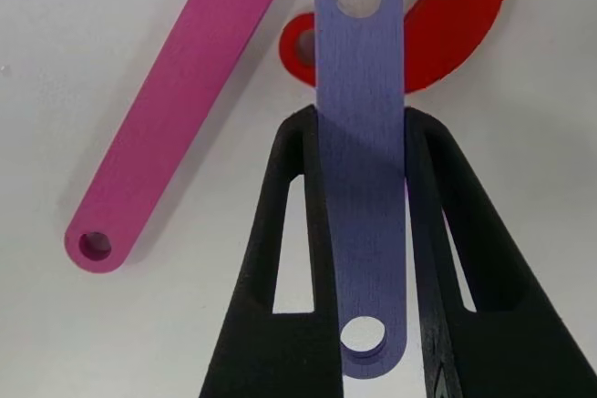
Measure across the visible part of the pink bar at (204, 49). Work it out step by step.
True size ≈ 1.9 cm
Endpoints: (169, 31), (236, 67)
Size in pixels = √((236 - 169)² + (67 - 31)²) = 76 px
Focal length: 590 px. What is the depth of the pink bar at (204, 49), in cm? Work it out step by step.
Distance = focal length × true size / size in pixels = 590 × 1.9 / 76 = 14.8 cm
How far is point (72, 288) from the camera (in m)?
0.171
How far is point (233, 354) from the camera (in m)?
0.075
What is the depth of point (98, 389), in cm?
17.9
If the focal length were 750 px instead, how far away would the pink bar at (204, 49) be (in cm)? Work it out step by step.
Distance = focal length × true size / size in pixels = 750 × 1.9 / 76 = 18.8 cm
